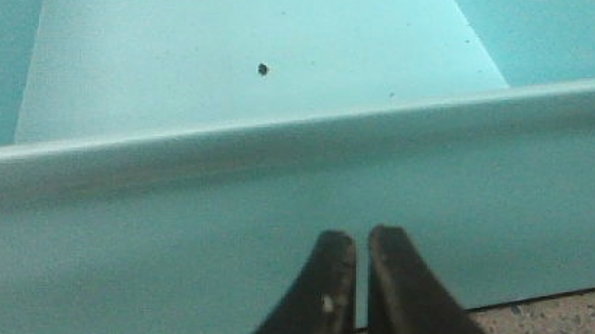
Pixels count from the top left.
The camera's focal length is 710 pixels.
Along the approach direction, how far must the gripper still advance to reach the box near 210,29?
9.9 in.
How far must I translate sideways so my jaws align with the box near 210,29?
Left 2.8 in.
